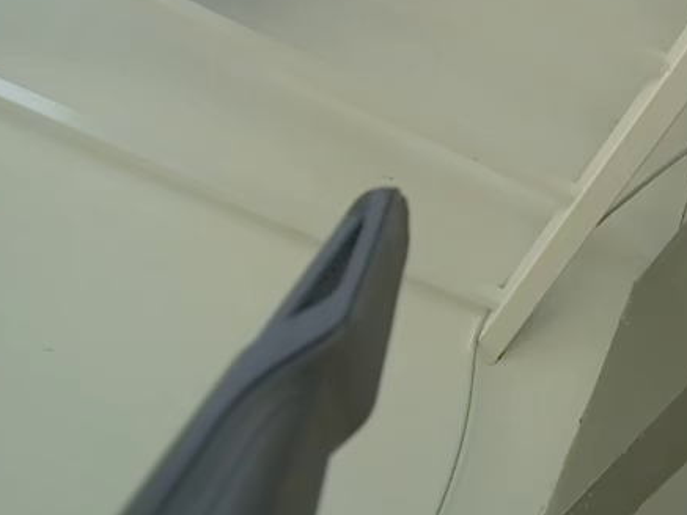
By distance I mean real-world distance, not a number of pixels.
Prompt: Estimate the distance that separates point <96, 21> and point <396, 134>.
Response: about 39 centimeters

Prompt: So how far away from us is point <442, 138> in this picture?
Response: about 104 centimeters

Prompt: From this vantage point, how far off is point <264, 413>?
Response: about 8 centimeters

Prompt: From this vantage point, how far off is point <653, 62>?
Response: about 73 centimeters

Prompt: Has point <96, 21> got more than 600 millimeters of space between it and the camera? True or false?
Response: true

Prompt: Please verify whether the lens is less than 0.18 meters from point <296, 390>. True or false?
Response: true

